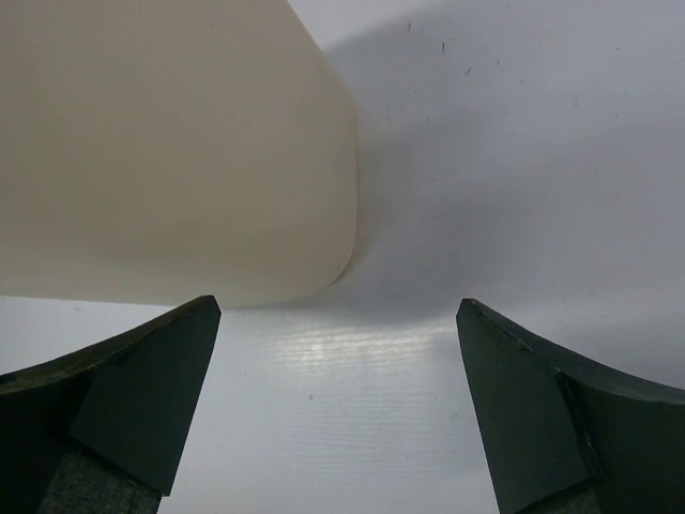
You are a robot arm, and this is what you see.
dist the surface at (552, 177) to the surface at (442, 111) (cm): 8.9
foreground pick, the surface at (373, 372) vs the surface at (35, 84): surface at (35, 84)
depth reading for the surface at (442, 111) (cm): 29.4
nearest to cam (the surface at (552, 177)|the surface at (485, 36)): surface at (552, 177)
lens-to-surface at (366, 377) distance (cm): 27.7
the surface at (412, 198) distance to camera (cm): 29.0
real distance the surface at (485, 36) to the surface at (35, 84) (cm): 27.7
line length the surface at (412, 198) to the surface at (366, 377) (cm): 12.4
